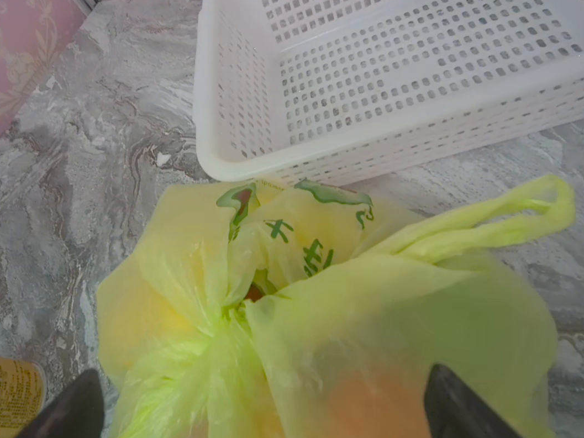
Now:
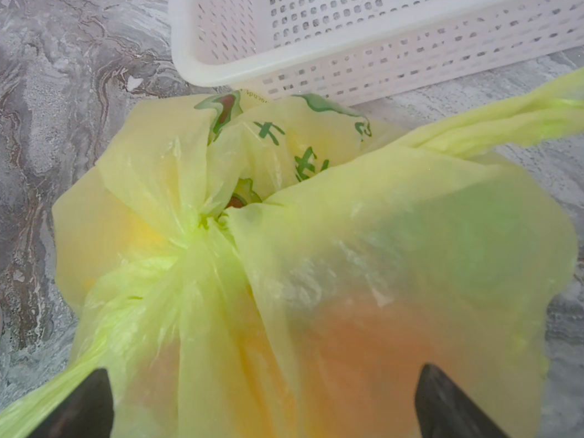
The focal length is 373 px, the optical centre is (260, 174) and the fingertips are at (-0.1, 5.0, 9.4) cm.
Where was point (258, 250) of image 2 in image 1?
[270, 344]
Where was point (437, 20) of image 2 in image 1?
[432, 118]
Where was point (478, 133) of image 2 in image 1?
[451, 240]
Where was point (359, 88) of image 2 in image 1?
[364, 168]
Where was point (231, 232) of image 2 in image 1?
[248, 324]
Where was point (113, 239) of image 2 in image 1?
[149, 324]
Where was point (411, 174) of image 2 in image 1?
[395, 278]
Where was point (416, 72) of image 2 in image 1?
[417, 151]
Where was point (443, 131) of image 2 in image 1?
[423, 236]
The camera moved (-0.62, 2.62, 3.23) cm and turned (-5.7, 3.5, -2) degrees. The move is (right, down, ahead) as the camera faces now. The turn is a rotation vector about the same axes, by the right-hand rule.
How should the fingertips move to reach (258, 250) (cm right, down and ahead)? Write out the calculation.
Same point in image 1: (270, 344)
Lens distortion: small, but non-square pixels can throw off triangulation
Depth ≈ 13.2 cm
Right of the camera ≈ -0.1 cm
Down from the camera ≈ 2.5 cm
From the fingertips = (right, down, depth) - fingertips = (-0.1, 2.5, 13.2) - (-0.1, 5.0, 9.4) = (0.0, -2.5, 3.8) cm
Between the fingers? no
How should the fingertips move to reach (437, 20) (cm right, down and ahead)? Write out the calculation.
Same point in image 1: (432, 118)
Lens distortion: small, but non-square pixels can throw off triangulation
Depth ≈ 19.1 cm
Right of the camera ≈ 9.1 cm
Down from the camera ≈ -7.4 cm
From the fingertips = (right, down, depth) - fingertips = (9.1, -7.4, 19.1) - (-0.1, 5.0, 9.4) = (9.2, -12.4, 9.7) cm
Between the fingers? no
